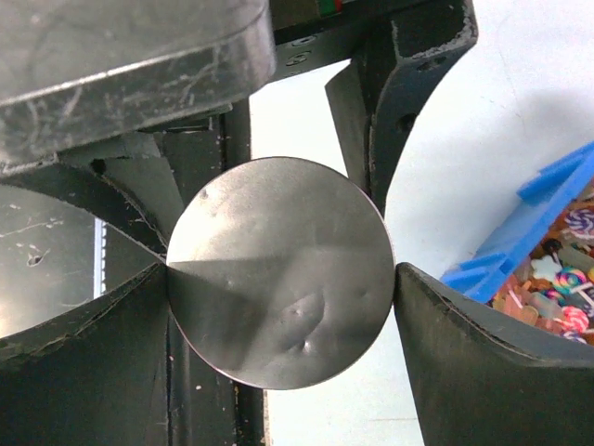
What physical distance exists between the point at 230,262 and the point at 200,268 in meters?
0.011

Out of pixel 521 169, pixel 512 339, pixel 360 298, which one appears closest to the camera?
pixel 512 339

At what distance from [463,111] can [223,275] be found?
41.2 centimetres

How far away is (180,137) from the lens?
1.394ft

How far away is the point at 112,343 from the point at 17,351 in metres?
0.027

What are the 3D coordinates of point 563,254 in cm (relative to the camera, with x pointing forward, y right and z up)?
(37.7, 24.8, -2.9)

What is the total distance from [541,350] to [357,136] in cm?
9.2

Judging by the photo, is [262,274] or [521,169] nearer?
[262,274]

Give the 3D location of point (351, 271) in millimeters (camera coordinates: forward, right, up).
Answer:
(138, 18, -17)

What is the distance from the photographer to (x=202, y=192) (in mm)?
143

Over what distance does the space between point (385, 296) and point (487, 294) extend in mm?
197

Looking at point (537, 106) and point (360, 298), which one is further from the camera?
point (537, 106)

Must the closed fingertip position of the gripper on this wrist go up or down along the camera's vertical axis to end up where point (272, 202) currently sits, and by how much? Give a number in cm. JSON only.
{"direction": "up", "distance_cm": 2.5}

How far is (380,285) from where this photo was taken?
5.41 inches

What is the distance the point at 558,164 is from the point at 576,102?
154 millimetres

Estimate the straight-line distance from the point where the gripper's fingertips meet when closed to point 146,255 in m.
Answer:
0.279

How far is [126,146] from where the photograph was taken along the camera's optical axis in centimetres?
14.0

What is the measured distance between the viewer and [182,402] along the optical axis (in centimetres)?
36.2

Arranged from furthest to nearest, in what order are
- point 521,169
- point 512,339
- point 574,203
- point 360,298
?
point 521,169 > point 574,203 > point 360,298 > point 512,339

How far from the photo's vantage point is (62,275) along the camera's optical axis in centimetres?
37.8

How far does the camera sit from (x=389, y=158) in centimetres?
14.6

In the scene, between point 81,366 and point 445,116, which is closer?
point 81,366

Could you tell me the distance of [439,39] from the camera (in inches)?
3.67

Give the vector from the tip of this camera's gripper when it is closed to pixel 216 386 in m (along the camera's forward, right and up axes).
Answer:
(0.219, -0.069, -0.134)

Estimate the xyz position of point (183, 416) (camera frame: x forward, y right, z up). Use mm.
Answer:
(359, -104, -177)

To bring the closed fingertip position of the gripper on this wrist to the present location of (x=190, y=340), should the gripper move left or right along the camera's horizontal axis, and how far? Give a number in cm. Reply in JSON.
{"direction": "left", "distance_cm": 3.1}

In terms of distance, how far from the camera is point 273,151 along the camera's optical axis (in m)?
0.431
